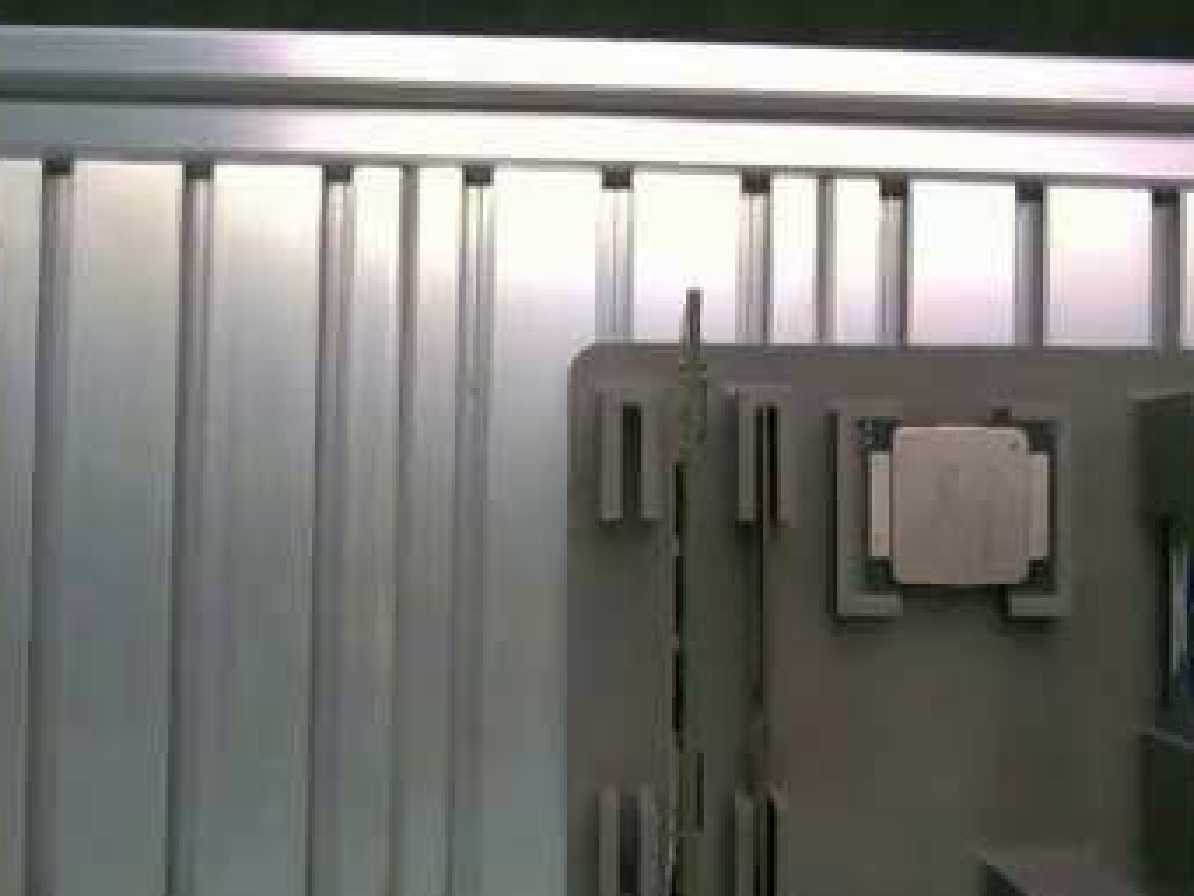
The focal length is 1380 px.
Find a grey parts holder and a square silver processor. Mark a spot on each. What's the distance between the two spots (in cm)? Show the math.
Grey parts holder: at (954, 726), depth ~ 38.6 cm
Square silver processor: at (961, 481), depth ~ 37.4 cm
Offset across the image ~ 6.9 cm
Depth offset = 38.6 - 37.4 = 1.2 cm
Total distance = sqrt(offset across the image**2 + depth offset**2) = sqrt(6.9**2 + 1.2**2) = 7.0 cm
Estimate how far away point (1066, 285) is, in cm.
39.7
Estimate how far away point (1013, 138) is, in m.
0.399
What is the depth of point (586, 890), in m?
0.384
